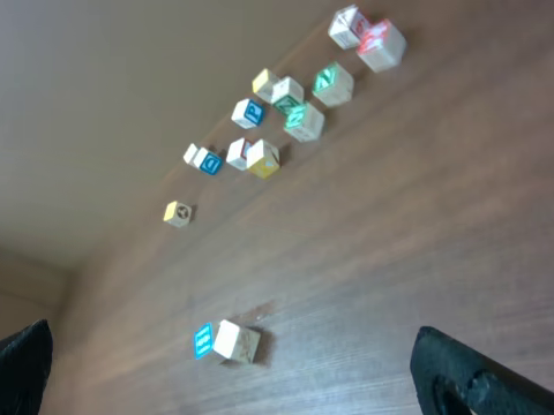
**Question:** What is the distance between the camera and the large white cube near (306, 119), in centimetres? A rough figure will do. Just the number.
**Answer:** 41

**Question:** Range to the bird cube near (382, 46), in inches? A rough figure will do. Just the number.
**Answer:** 14

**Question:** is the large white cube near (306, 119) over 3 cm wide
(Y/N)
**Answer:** Y.

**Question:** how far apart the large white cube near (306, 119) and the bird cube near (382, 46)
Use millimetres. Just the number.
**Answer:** 102

